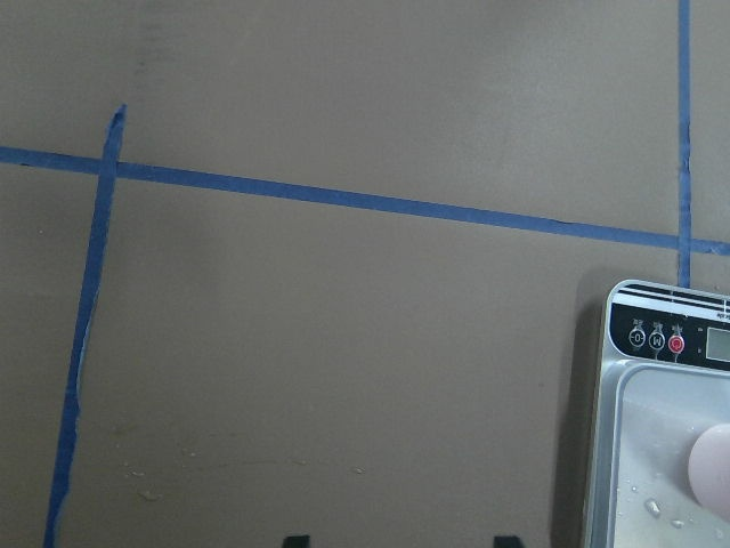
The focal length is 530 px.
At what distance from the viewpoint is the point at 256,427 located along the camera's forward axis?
33.0cm

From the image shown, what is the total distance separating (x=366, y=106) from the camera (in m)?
0.362

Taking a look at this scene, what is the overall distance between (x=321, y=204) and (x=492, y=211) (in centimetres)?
11.9

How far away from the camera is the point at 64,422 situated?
0.313 m

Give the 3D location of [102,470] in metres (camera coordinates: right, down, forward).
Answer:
(-0.156, 0.115, 0.314)

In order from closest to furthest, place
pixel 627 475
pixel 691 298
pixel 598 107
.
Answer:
pixel 627 475
pixel 691 298
pixel 598 107

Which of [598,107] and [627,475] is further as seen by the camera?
[598,107]

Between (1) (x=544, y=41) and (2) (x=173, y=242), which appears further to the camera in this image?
(1) (x=544, y=41)

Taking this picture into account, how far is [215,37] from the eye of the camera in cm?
35.0

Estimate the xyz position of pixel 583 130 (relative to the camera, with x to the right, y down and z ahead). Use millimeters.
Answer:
(158, -106, 386)

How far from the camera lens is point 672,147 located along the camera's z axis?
15.59 inches

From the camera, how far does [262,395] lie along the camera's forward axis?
0.333 m

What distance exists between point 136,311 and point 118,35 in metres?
0.177

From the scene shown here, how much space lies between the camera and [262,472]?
32.8 centimetres

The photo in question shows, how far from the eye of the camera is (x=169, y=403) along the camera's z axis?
1.062 feet

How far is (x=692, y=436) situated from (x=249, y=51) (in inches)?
15.04

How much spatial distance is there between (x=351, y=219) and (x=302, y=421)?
0.440 feet

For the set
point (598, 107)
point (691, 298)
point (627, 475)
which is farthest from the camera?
point (598, 107)

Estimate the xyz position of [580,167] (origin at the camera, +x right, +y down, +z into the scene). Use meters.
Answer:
(0.154, -0.079, 0.382)

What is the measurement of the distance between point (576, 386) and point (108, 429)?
0.994ft

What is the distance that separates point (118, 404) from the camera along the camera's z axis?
1.047 feet

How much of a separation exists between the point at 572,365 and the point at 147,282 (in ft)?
0.937

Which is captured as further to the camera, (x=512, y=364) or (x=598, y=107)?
(x=598, y=107)
